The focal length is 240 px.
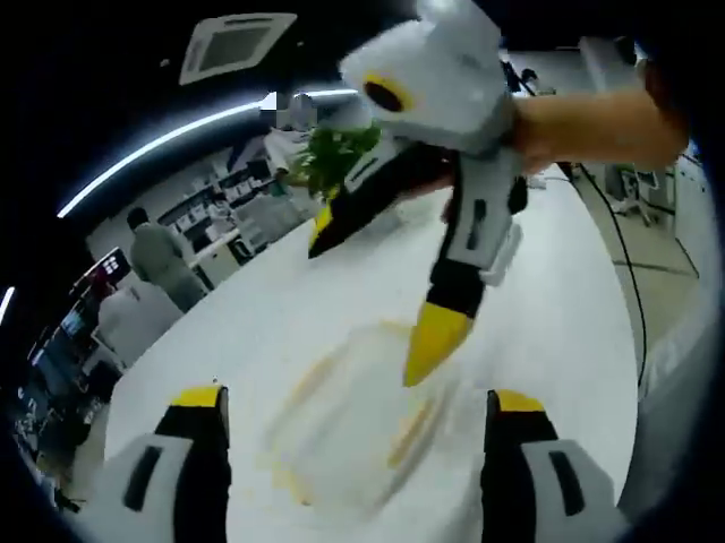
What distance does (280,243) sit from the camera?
104.4 centimetres

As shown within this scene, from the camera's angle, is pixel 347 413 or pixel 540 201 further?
pixel 540 201

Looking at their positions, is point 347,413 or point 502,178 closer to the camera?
point 502,178

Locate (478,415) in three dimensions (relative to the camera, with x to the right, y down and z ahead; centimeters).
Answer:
(11.4, 12.9, 17.9)

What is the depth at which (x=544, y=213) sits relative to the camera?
41.7cm

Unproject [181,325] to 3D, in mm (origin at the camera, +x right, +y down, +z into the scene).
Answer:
(-659, 168, 703)

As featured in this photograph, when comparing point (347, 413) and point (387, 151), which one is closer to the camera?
point (387, 151)

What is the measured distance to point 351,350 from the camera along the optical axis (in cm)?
32.5

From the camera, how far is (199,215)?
4.09 m

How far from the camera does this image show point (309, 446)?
0.700 feet

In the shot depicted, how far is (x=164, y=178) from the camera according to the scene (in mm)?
3451

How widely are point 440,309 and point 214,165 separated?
19.491 ft

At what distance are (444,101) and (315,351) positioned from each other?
13.63 inches

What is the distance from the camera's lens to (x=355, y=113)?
4.51 meters

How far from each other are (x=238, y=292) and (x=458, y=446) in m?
0.74

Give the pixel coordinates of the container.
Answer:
(363,424)

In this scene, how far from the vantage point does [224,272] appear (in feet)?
8.06

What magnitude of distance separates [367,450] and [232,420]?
0.21 m
